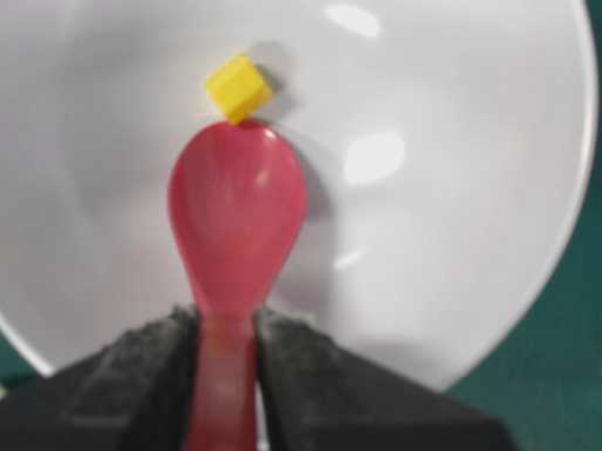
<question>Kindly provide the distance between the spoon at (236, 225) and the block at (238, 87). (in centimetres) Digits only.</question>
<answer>4.3</answer>
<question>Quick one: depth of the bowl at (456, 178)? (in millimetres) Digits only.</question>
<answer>205</answer>
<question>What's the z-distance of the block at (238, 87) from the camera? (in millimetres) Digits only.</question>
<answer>213</answer>
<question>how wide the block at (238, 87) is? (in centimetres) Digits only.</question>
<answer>1.4</answer>
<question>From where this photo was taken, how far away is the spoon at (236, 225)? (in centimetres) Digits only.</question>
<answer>19.6</answer>
